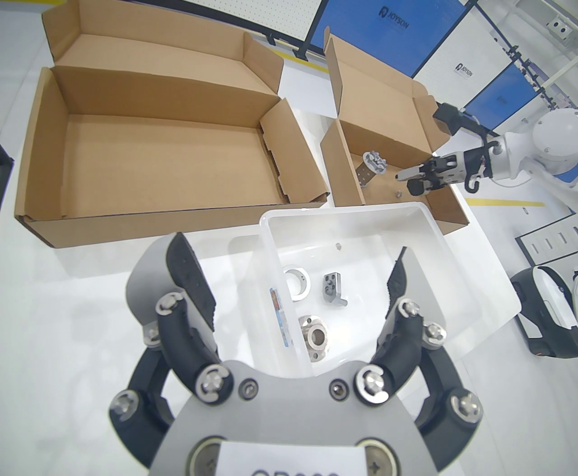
What's the as-the-crow-flies distance from the spot at pixel column 192, row 155 to the flanged bushing near column 314, row 338?
Answer: 32.3 centimeters
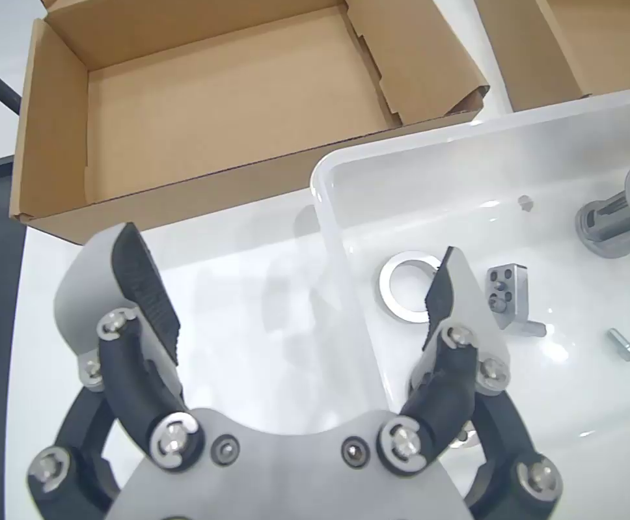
What's the as-the-crow-flies distance from the spot at pixel column 0, row 247 to the drilled block near column 506, row 289?
Answer: 48.5 centimeters
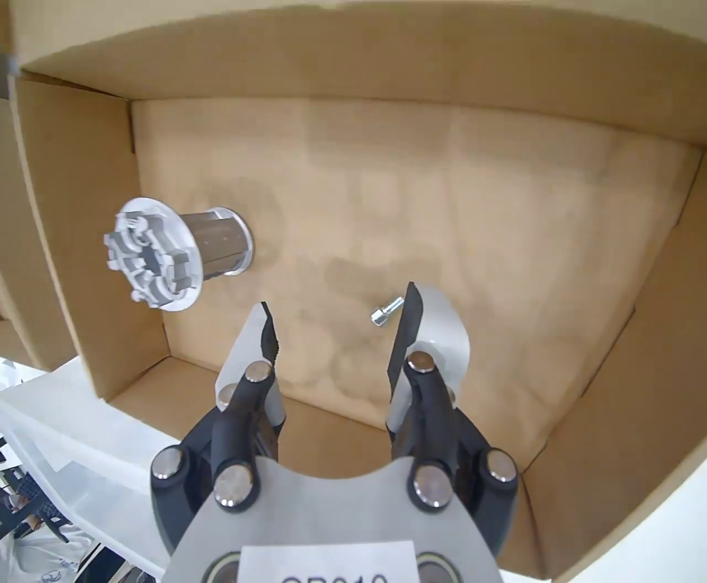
What's the as-the-crow-flies distance from the toothed metal hub near column 166, row 253 to the small silver bolt near column 386, row 311?
Answer: 11.4 centimeters
